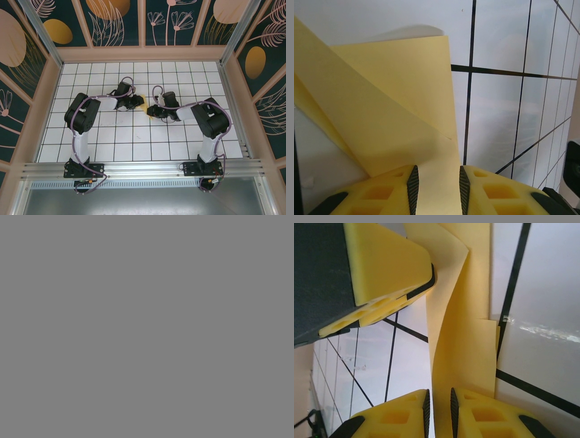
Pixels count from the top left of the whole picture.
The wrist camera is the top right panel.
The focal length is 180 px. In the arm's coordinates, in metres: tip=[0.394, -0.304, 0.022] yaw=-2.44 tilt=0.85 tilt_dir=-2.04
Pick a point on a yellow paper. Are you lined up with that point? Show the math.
Yellow paper: pixel (397, 89)
Where the gripper would land, going straight down: (423, 165)
Error right in the image ≈ -0.016 m
Error up in the image ≈ 0.044 m
Image right, in the arm's axes = (cos(yaw), sin(yaw)) = (cos(-2.44), sin(-2.44)) = (-0.764, -0.645)
Image up, in the arm's axes = (-sin(yaw), cos(yaw)) = (0.645, -0.764)
Move = error right * image right + error up * image up = -0.016 * (-0.764, -0.645) + 0.044 * (0.645, -0.764) = (0.041, -0.023) m
Target = tip + move = (0.394, -0.304) + (0.041, -0.023) = (0.435, -0.327) m
Length of the move = sqrt(0.041^2 + (-0.023)^2) = 0.047 m
Lined up (within 0.02 m)? 0.047 >= 0.02, so no
